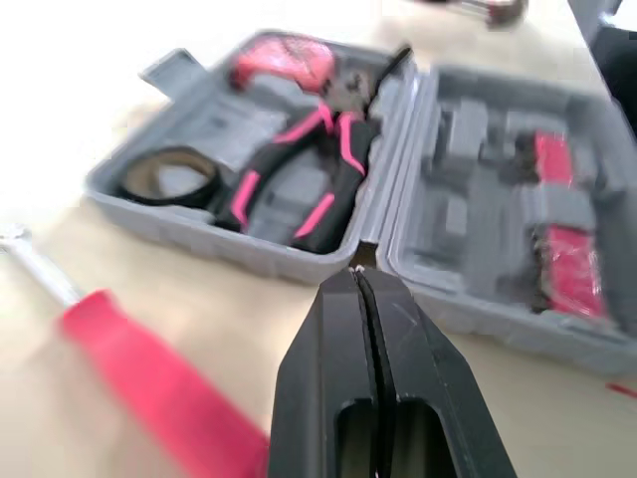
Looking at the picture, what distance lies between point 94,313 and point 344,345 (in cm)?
10.1

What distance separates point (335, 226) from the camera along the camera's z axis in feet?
0.51

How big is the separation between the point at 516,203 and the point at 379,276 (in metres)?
0.13

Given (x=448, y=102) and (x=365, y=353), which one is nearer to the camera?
(x=365, y=353)

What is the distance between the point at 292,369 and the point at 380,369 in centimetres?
1.4

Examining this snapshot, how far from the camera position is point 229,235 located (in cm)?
14.6

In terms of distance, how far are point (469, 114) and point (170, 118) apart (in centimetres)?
16.2

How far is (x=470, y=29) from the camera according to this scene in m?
0.38

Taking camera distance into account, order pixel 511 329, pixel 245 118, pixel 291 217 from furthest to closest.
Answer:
pixel 245 118 > pixel 291 217 > pixel 511 329

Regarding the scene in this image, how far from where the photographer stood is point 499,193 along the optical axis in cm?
18.9

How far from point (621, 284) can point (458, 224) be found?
0.07m

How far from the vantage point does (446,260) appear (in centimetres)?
15.7

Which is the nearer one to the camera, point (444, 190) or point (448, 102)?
point (444, 190)

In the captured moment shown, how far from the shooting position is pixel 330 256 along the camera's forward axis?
140 mm

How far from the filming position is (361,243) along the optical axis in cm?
14.7

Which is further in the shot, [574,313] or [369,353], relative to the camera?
[574,313]

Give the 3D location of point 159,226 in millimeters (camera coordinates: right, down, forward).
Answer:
(-62, -5, 152)

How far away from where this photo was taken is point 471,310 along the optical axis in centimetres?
13.1

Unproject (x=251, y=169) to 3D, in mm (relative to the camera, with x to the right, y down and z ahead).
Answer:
(-29, -30, 169)

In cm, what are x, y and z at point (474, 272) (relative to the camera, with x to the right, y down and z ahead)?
(6.2, 1.3, 15.6)

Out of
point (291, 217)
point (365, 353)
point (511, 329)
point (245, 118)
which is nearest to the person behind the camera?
point (365, 353)

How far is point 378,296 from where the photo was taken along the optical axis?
0.07 meters

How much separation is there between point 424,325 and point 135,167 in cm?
14.6
